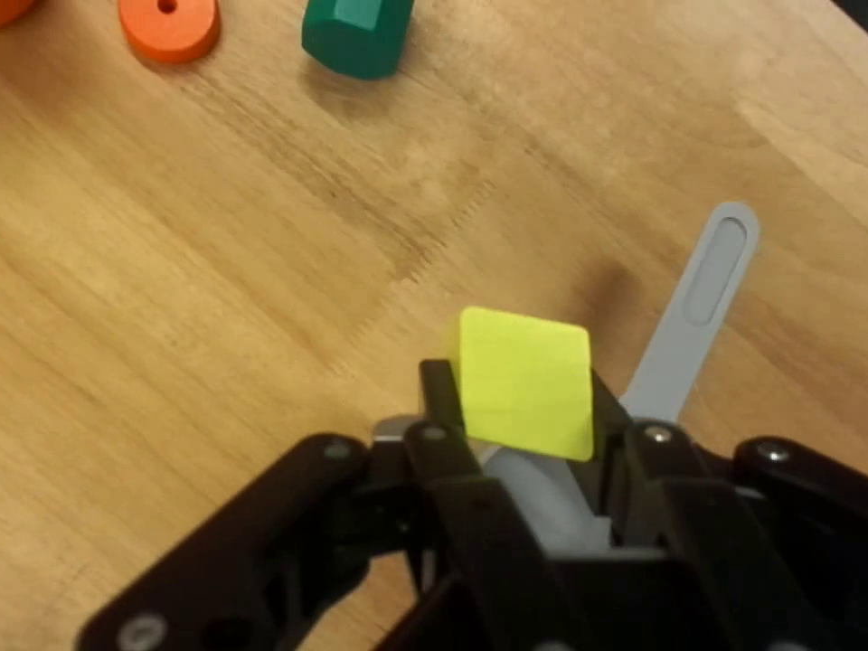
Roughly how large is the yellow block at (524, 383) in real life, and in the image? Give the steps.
True size ≈ 3.1 cm
Endpoints: (453, 370), (592, 396)
Size in the image = √((592 − 453)² + (396 − 370)²) = 141 px
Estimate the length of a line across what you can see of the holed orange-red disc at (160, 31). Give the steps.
True size ≈ 3.5 cm
Endpoints: (124, 31), (219, 31)
Size in the image = 219 − 124 = 95 px
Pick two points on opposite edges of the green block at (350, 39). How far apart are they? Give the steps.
True size ≈ 3.8 cm
Endpoints: (302, 39), (404, 39)
Size in the image = 404 − 302 = 102 px
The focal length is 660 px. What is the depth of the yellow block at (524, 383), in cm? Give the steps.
Depth = focal length × true size ÷ size in the image = 660 × 3.1 ÷ 141 = 14.5 cm
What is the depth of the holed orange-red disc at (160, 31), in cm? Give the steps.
Depth = focal length × true size ÷ size in the image = 660 × 3.5 ÷ 95 = 24.3 cm
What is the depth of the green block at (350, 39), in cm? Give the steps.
Depth = focal length × true size ÷ size in the image = 660 × 3.8 ÷ 102 = 24.6 cm
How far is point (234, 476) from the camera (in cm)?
25.3
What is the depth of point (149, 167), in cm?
25.6
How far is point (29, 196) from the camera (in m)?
0.250
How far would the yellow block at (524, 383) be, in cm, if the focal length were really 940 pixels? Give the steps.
Depth = focal length × true size ÷ size in the image = 940 × 3.1 ÷ 141 = 20.7 cm
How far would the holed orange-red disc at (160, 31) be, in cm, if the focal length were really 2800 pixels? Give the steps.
Depth = focal length × true size ÷ size in the image = 2800 × 3.5 ÷ 95 = 103.2 cm
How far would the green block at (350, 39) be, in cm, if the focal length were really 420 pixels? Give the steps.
Depth = focal length × true size ÷ size in the image = 420 × 3.8 ÷ 102 = 15.6 cm
